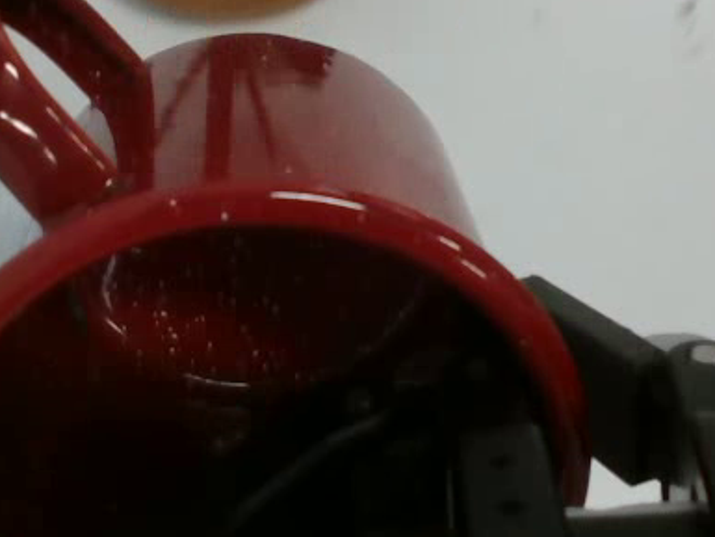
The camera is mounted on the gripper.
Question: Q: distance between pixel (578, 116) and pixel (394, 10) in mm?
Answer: 90 mm

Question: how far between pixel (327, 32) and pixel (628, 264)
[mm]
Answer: 158 mm

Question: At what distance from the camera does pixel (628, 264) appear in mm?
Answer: 446 mm

